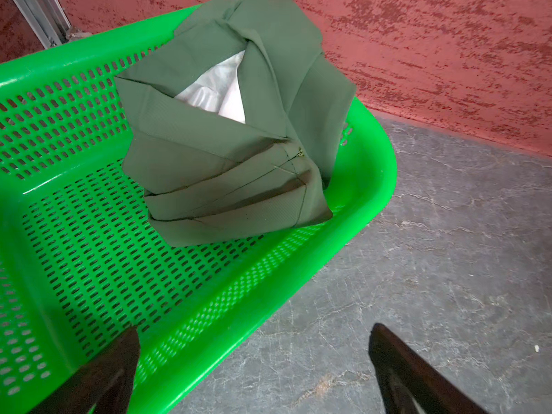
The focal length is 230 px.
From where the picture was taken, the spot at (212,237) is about 206 mm away.
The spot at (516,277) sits 338 mm from the camera.
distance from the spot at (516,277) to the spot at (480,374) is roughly 138 mm
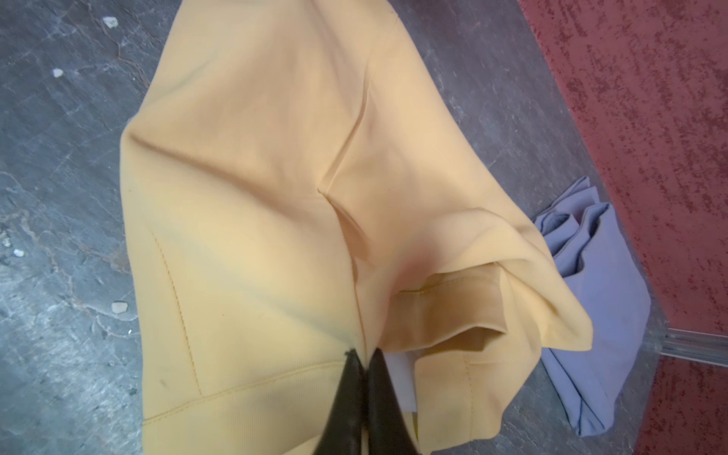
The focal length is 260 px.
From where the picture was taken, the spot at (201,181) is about 132 mm away.
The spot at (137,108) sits 161 mm from the camera.
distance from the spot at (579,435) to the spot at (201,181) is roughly 437 mm
